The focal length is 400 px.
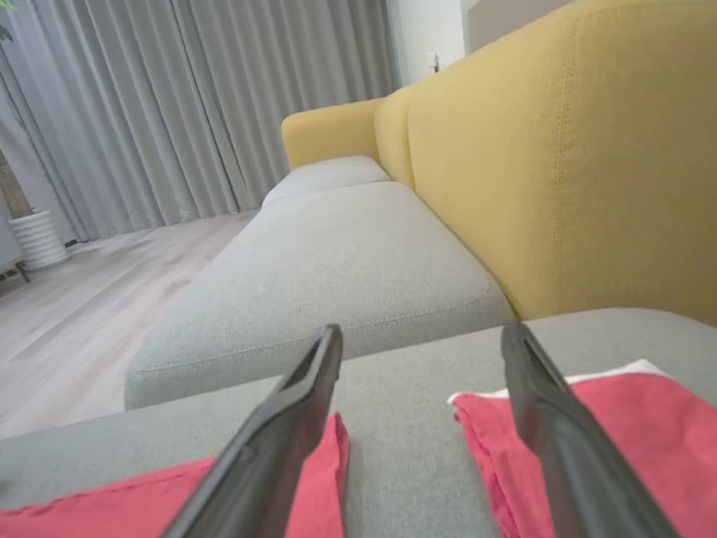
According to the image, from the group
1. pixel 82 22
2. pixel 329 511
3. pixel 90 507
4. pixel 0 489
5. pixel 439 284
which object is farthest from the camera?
pixel 82 22

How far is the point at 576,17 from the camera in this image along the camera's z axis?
418 mm

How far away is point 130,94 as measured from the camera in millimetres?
3343

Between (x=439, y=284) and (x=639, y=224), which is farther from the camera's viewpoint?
(x=439, y=284)

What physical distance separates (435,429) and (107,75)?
154.60 inches

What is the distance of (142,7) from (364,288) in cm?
356.8

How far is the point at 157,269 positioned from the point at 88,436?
2164 millimetres

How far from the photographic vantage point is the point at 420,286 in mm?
564

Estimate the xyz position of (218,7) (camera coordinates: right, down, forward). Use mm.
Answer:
(-1014, -1910, 3172)

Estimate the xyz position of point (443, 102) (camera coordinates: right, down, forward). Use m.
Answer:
(0.191, -0.373, 0.896)

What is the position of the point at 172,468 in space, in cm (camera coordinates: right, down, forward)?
(-12.4, 13.3, 26.9)

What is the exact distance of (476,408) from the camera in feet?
0.701

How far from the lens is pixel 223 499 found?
0.062 meters

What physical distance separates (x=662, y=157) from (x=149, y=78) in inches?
146.36

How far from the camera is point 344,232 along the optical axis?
83.1 cm

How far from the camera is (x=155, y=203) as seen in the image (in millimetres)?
3606

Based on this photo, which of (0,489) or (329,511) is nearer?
(329,511)

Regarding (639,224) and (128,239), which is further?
(128,239)

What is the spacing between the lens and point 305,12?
3.190m

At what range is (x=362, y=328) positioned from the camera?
52.4cm

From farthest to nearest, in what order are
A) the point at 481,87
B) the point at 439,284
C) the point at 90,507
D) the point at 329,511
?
the point at 481,87, the point at 439,284, the point at 90,507, the point at 329,511

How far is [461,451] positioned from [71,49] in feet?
13.358

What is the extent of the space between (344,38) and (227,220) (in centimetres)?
168.3
